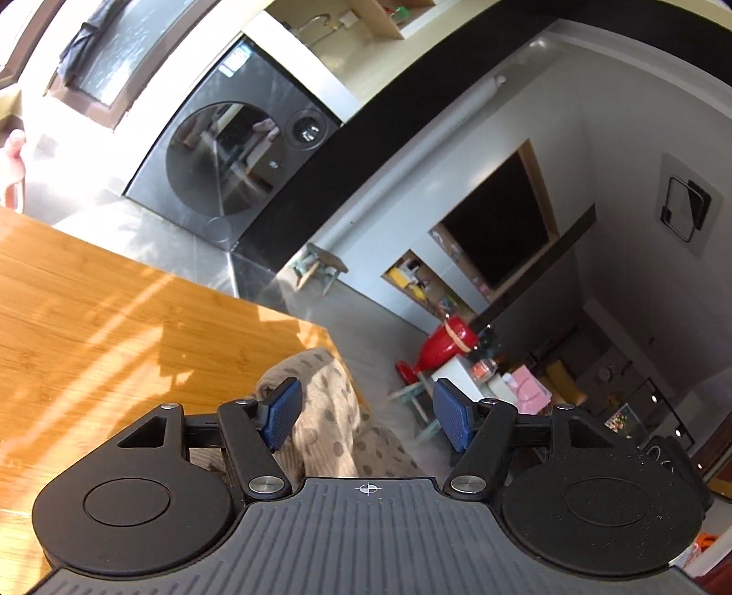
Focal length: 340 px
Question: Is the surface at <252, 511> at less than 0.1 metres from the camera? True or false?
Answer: True

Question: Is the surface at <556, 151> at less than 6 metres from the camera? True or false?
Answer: True

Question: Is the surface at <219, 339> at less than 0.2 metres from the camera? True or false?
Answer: False

